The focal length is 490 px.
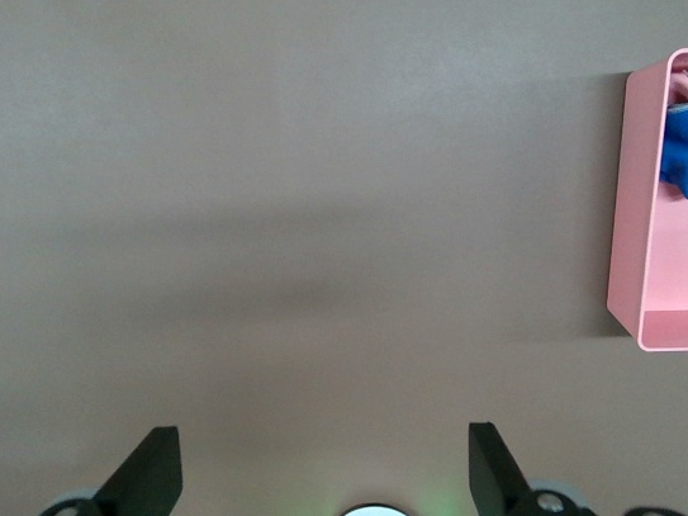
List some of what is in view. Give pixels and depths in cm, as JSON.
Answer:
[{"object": "matt pink plastic bin", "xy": [621, 200], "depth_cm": 58.5}]

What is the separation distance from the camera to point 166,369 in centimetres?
70.5

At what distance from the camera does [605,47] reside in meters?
0.56

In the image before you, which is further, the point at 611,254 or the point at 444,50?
the point at 611,254

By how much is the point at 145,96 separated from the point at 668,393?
2.617 ft

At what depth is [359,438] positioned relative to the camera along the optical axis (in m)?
0.71

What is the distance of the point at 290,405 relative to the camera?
0.70 m

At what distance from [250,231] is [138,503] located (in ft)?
1.76

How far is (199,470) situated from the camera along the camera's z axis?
74.4cm

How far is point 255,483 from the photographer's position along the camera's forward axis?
742mm

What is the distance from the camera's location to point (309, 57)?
586 mm

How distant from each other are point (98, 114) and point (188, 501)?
0.58 m

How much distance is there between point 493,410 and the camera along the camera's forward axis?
2.247ft

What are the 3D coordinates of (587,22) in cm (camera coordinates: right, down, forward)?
(28.3, -27.4, 55.3)

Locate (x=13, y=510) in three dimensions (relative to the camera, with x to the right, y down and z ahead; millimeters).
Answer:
(-521, 398, 787)

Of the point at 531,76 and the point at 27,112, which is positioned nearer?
the point at 531,76

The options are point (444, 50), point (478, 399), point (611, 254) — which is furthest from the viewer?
point (478, 399)

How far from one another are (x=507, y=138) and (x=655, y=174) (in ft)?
0.55
